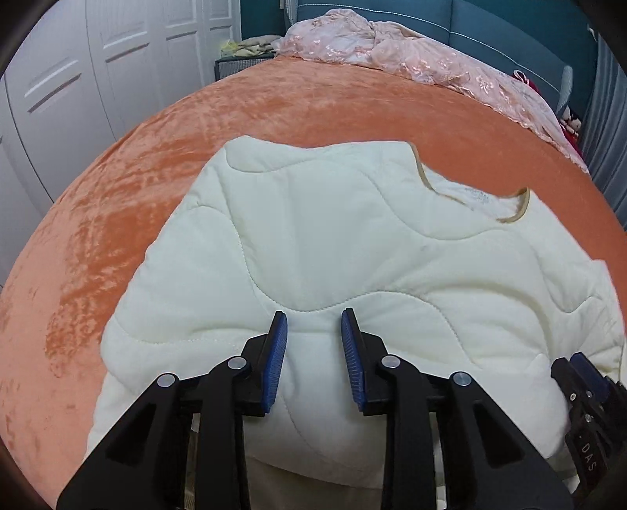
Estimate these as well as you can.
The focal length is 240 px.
How far away from the viewer does the surface at (x=342, y=425) sit (centimetres)?
8.3 centimetres
i need the depth for the surface at (x=282, y=117)
Answer in centimetres.
34.2 centimetres
The surface at (x=195, y=232): less than 36 centimetres from camera? (Y/N)
Y
Checking: how far is the surface at (x=195, y=232) from the surface at (x=213, y=243) (centimetres)?
1.7 centimetres
Which of the two, the surface at (x=213, y=243) or the surface at (x=304, y=431), is further from the camera?
the surface at (x=213, y=243)
The surface at (x=282, y=117) and the surface at (x=304, y=431): distance (centimetres)?
39.6 centimetres
